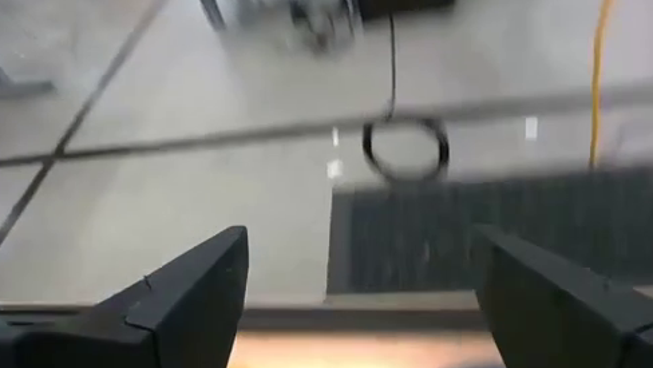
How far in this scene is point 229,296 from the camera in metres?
0.09

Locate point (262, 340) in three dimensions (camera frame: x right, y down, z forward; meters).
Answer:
(-0.056, 0.136, 0.375)

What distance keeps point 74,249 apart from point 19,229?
381mm

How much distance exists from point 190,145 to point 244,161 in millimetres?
329

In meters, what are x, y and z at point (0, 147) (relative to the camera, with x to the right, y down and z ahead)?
(-1.829, -0.203, 2.307)

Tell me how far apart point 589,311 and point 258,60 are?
7.608ft

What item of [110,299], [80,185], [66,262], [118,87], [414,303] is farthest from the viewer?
[118,87]

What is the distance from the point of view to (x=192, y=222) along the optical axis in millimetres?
1637

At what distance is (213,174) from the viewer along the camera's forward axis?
178.0 cm

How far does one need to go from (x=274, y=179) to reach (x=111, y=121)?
112.8 cm

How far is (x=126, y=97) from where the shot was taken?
2.34 meters

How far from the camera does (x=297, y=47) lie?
2.24 metres

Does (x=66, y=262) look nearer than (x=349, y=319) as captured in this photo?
No

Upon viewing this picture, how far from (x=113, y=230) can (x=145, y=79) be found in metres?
1.06

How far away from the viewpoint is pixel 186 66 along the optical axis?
2.39m

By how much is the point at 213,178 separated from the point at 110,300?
1.75 m

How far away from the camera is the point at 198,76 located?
2.29m

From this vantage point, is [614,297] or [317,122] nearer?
[614,297]

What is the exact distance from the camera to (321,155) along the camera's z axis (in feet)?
5.60

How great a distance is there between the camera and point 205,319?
2.97 inches

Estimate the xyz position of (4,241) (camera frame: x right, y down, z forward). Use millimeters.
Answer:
(-1417, 253, 1826)

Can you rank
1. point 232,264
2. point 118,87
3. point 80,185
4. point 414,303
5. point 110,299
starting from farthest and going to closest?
point 118,87 → point 80,185 → point 414,303 → point 232,264 → point 110,299

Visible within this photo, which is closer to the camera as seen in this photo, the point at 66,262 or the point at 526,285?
the point at 526,285
